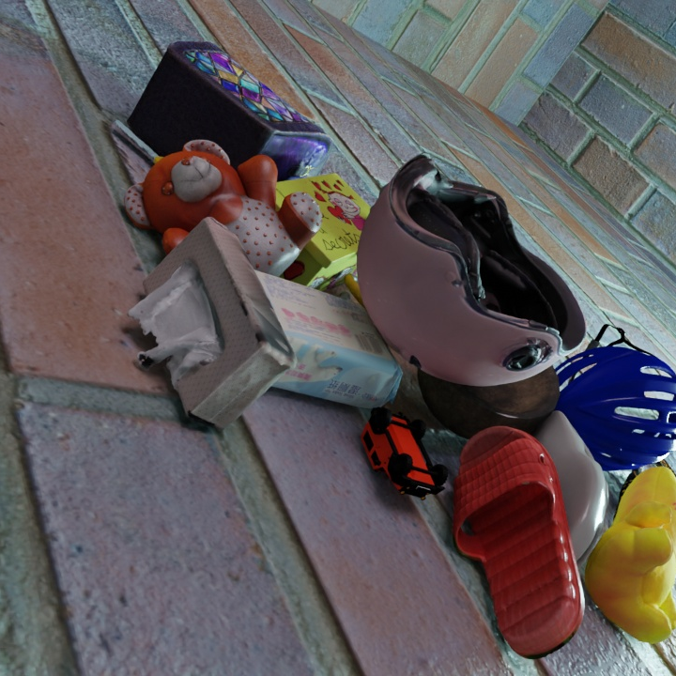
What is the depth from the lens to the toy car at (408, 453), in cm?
77.6
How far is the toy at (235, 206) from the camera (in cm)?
87.8
